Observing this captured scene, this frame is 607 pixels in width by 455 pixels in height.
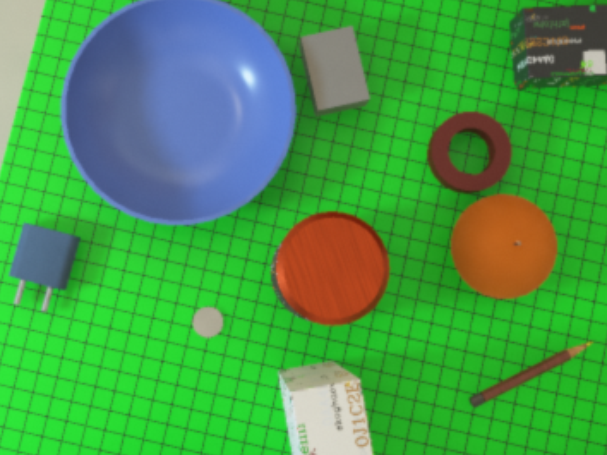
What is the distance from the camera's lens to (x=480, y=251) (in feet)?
2.37

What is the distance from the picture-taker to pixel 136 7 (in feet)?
2.44

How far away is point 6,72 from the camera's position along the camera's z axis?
5.384 ft

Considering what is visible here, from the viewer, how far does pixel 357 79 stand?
2.485ft

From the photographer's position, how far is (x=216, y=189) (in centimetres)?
76.0

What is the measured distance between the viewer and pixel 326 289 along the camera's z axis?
0.65m

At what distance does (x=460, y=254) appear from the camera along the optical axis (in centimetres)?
73.6

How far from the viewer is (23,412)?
75.7 cm
